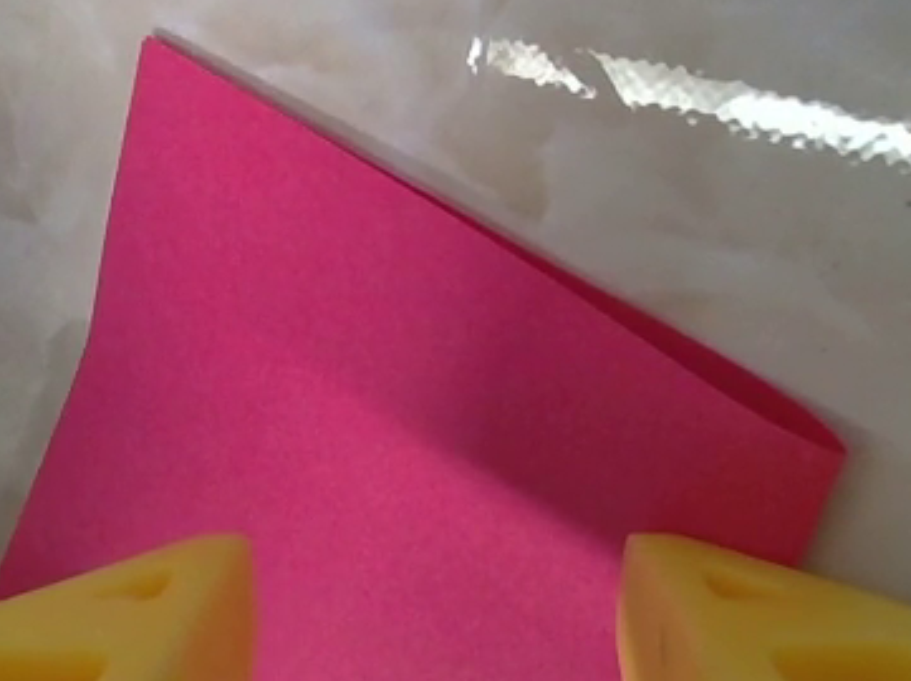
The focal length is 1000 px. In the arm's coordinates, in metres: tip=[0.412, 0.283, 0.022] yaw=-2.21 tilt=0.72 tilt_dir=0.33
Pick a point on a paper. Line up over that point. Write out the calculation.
Paper: at (387, 377)
Spot straight below the gripper: (502, 544)
Offset right in the image ≈ -0.014 m
Offset up in the image ≈ 0.016 m
Image right, in the arm's axes = (cos(yaw), sin(yaw)) = (cos(-2.21), sin(-2.21)) = (-0.597, -0.803)
Image up, in the arm's axes = (-sin(yaw), cos(yaw)) = (0.803, -0.597)
Move = offset right * image right + offset up * image up = -0.014 * (-0.597, -0.803) + 0.016 * (0.803, -0.597) = (0.021, 0.002) m
Goal = tip + move = (0.412, 0.283) + (0.021, 0.002) = (0.433, 0.285) m
Length of the move = sqrt(0.021^2 + 0.002^2) = 0.021 m
Lined up to begin with (within 0.02 m)? 0.021 >= 0.02, so no
